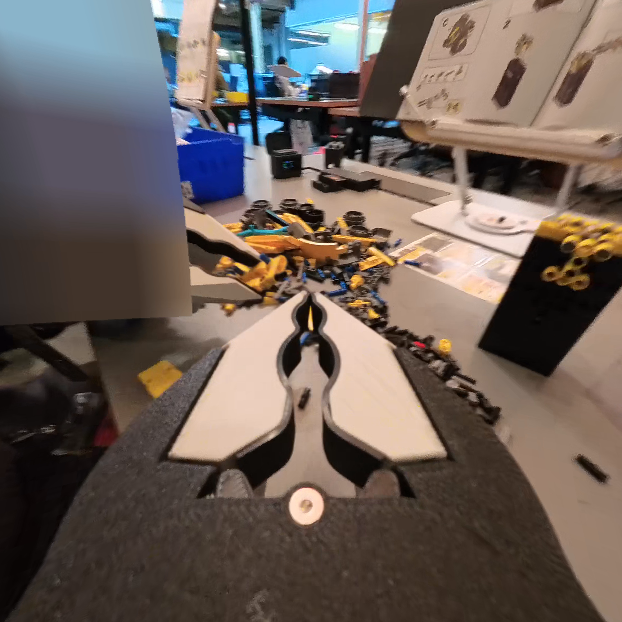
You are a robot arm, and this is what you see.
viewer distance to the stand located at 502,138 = 35.0 centimetres
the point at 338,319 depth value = 11.2 centimetres
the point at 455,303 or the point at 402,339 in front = the point at 402,339
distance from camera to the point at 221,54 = 511.2 centimetres
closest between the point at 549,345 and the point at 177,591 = the point at 177,591
